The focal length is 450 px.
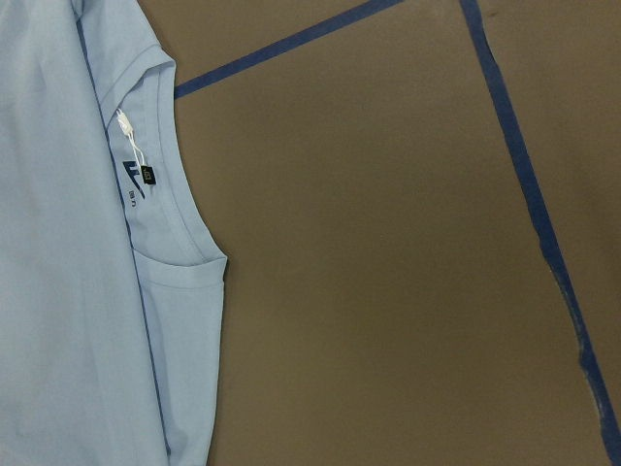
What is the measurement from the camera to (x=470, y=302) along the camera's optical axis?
278 mm

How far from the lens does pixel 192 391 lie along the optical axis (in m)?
0.325

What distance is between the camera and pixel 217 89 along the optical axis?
0.337 meters

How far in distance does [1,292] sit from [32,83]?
182mm

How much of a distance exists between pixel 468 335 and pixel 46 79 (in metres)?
0.392

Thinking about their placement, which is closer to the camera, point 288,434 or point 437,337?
point 437,337

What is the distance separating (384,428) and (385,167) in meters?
0.169

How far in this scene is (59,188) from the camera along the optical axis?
1.216ft

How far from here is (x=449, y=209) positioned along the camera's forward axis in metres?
0.285

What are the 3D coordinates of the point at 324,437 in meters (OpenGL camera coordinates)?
(0.009, -0.137, -0.298)

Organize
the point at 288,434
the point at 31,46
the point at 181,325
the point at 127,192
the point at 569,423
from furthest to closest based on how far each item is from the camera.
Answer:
the point at 31,46, the point at 127,192, the point at 181,325, the point at 288,434, the point at 569,423

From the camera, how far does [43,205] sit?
375mm

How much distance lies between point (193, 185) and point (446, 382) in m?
0.224

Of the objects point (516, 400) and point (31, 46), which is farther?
point (31, 46)

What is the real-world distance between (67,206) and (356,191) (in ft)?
0.785

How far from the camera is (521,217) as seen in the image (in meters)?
0.272

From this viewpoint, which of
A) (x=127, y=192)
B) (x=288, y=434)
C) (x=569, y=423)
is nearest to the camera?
(x=569, y=423)

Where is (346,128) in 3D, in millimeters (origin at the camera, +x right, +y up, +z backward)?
(24, 70, -307)

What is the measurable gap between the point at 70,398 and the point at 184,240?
0.522 ft

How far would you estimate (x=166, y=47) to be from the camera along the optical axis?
0.352 meters

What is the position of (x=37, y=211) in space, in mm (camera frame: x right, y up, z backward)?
(-231, 17, -377)

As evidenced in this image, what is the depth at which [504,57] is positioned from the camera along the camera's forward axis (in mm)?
280

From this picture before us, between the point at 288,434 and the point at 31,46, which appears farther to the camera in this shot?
the point at 31,46
